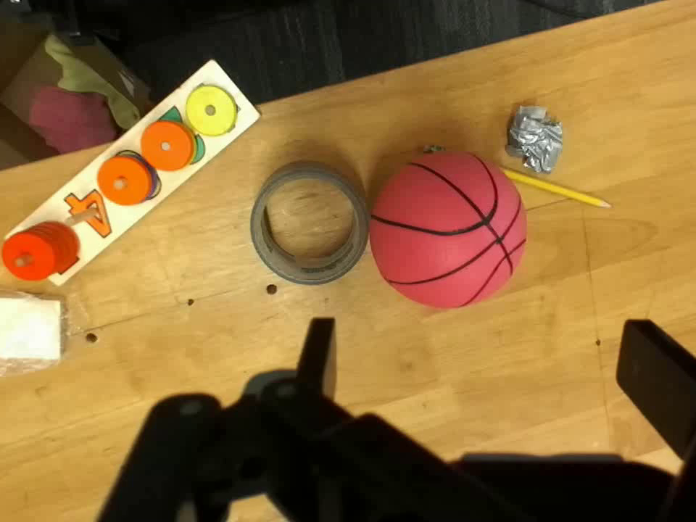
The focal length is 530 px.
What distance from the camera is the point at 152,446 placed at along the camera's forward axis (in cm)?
9.8

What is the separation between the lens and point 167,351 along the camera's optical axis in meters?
0.480

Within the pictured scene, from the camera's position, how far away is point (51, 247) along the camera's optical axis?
1.281 ft

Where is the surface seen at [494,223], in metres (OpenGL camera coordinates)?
(0.099, 0.025, -0.353)

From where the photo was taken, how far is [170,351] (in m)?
0.480

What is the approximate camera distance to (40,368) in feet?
1.553

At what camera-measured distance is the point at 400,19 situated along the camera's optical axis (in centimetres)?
122.1

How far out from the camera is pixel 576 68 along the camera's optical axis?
0.435 m

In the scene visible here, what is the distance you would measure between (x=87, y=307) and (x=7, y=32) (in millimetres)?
837

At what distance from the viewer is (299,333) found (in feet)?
1.592

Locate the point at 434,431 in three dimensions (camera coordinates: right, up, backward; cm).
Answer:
(8.7, -17.1, -52.8)

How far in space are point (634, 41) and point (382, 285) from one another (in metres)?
0.295

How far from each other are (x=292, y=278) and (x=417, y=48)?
0.980m

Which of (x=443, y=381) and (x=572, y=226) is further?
(x=443, y=381)

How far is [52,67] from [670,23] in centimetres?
117.8

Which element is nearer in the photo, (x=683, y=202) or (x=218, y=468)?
(x=218, y=468)

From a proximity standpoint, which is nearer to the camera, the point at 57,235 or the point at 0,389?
the point at 57,235

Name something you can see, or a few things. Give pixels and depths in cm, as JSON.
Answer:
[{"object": "tape roll", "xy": [309, 275], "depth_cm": 43.2}, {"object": "ball", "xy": [448, 230], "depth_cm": 34.8}, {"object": "pencil", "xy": [554, 188], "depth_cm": 45.8}]
